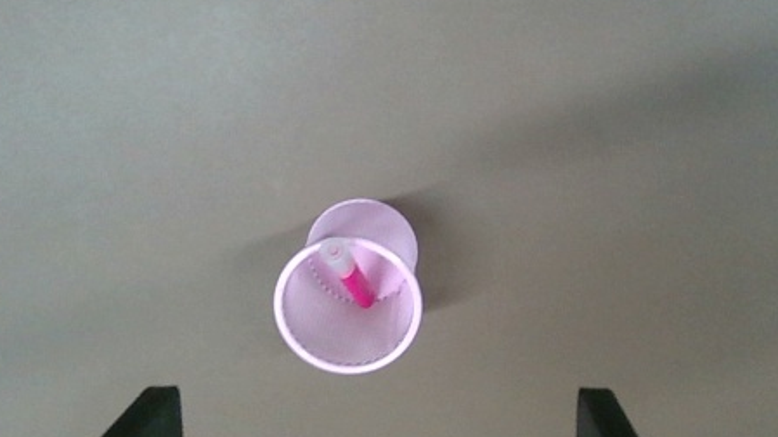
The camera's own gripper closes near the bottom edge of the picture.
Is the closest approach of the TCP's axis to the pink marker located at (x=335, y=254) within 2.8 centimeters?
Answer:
no
